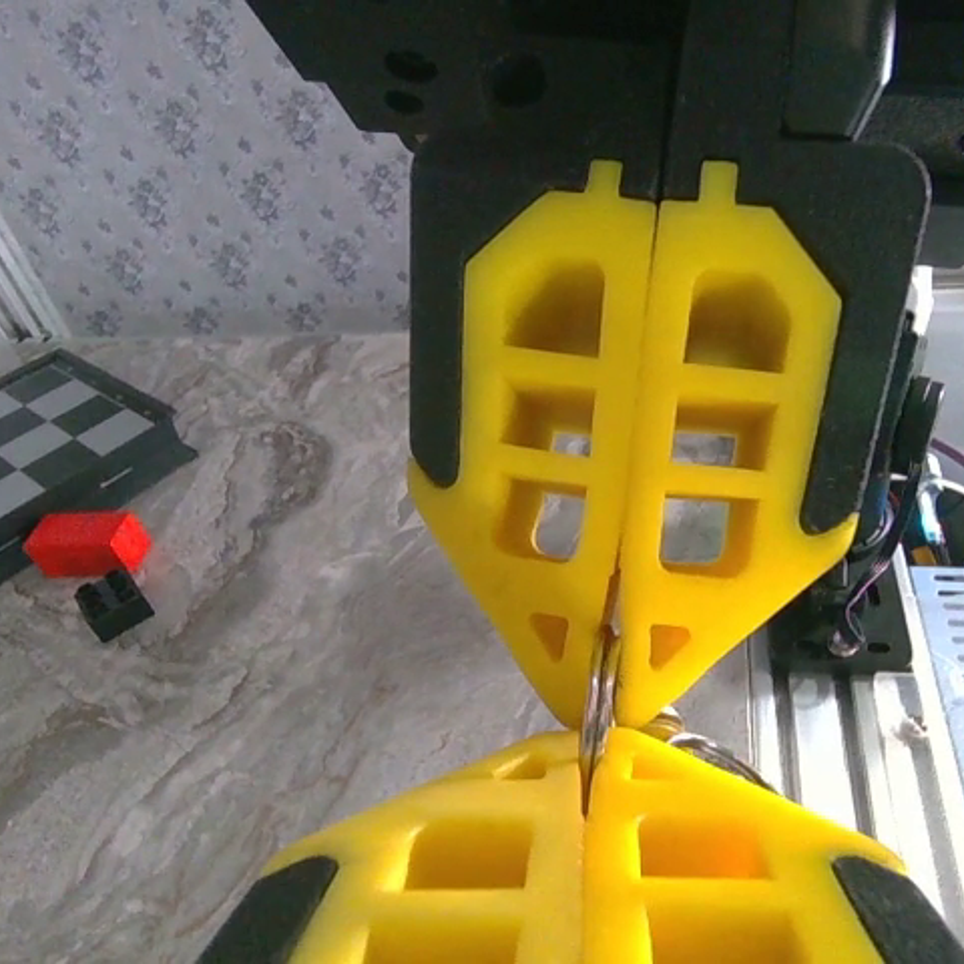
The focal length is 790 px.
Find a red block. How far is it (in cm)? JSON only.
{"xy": [71, 543], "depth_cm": 48.2}
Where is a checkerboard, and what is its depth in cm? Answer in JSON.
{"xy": [59, 436], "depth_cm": 55.3}
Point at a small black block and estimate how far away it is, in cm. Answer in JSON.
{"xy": [111, 603], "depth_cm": 45.5}
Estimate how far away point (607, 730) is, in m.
0.086
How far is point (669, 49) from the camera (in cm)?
8.0
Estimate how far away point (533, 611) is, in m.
0.093
